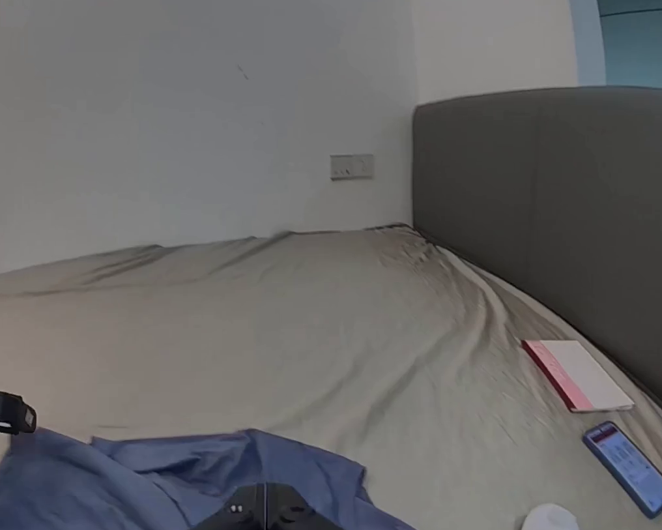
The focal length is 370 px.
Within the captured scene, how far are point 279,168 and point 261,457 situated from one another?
1192mm

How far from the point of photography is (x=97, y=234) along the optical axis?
1.306m

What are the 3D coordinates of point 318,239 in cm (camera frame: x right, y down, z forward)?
(-4.3, -9.5, 138.7)

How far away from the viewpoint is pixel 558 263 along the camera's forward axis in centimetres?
73.5

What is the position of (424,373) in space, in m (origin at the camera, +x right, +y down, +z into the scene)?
(0.156, 0.170, 0.576)

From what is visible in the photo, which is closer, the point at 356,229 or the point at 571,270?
the point at 571,270

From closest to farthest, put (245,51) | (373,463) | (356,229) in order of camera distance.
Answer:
(373,463)
(245,51)
(356,229)

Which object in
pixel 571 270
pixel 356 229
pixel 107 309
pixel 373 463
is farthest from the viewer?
pixel 356 229

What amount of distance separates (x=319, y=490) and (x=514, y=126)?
896 millimetres

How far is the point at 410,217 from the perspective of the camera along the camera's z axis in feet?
5.179

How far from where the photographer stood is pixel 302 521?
76 millimetres

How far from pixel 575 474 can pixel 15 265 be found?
1.939 meters

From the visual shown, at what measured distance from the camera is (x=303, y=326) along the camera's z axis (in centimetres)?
72.8

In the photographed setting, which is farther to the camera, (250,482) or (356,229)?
(356,229)

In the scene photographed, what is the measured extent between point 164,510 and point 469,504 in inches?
13.10

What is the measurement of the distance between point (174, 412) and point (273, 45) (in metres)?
1.319

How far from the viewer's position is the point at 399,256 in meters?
1.171

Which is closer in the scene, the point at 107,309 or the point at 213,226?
the point at 107,309

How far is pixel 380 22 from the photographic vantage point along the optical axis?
1.315 m

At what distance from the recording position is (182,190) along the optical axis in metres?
1.344

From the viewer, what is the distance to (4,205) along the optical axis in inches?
45.45

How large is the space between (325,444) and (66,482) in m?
0.333

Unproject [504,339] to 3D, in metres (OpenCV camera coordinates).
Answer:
(0.345, 0.131, 0.676)
